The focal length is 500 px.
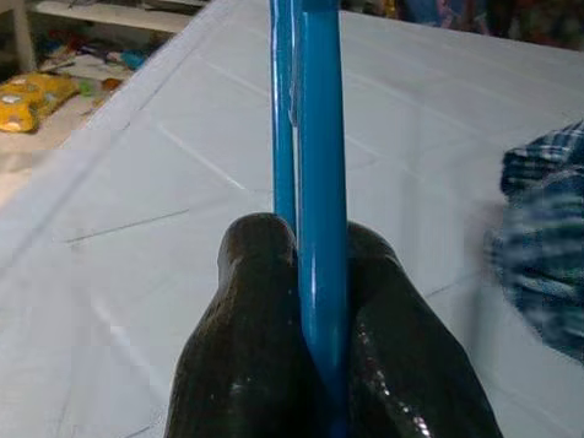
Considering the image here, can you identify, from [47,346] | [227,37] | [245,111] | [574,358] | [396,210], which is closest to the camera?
[47,346]

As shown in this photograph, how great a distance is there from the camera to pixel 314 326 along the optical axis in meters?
0.066

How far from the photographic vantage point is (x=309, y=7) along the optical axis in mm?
78

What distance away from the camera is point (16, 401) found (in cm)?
19.9

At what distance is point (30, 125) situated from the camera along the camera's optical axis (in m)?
1.495

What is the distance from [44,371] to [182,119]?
259 mm

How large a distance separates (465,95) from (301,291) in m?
0.568

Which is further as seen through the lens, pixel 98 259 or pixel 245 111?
pixel 245 111

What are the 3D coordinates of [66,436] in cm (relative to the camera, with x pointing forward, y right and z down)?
(19.2, -8.8, 8.5)

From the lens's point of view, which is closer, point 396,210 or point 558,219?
point 558,219

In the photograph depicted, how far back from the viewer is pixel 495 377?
0.255 metres

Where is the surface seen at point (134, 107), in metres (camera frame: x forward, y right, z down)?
(0.425, -0.137, -0.097)

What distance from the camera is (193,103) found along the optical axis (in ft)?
1.478

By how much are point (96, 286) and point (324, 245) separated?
0.219m

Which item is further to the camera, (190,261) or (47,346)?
(190,261)

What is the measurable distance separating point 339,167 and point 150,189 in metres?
0.283

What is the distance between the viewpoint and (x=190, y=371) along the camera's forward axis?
0.198 ft

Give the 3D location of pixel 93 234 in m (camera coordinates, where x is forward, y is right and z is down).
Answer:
(0.288, -0.117, 0.009)

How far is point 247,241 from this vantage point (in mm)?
81

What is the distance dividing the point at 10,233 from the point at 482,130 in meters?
0.429

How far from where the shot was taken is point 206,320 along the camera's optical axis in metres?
0.068

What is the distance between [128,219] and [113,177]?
49 mm

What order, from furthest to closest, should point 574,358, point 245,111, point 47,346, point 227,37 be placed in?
point 227,37
point 245,111
point 574,358
point 47,346
